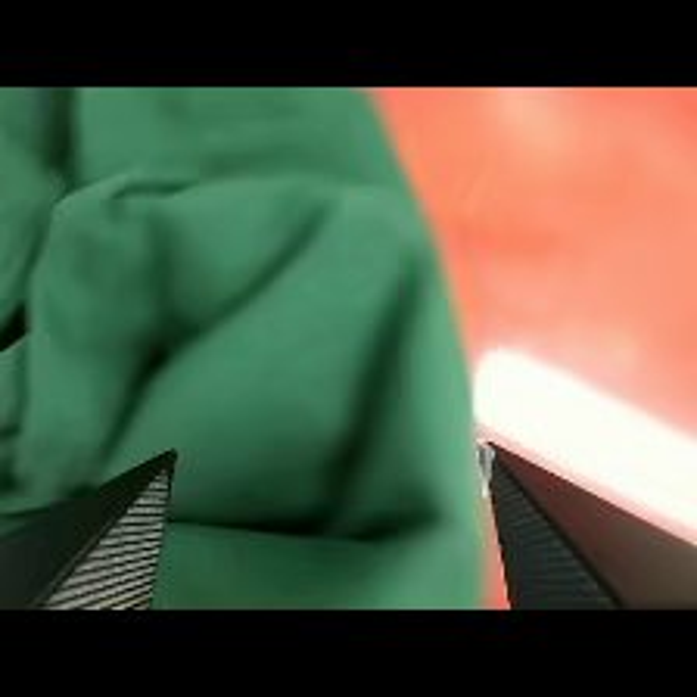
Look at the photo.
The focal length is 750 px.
true distance the point at (x=630, y=374) to the point at (x=626, y=197): 75 millimeters
real distance the point at (x=661, y=228) to the point at (x=561, y=247): 44 millimeters
depth reading for the point at (x=661, y=228): 314 millimeters
depth of the point at (x=561, y=247): 310 millimeters
the point at (x=630, y=374) distance from viewpoint: 307 millimeters
the point at (x=626, y=197) range from camera: 314 millimeters
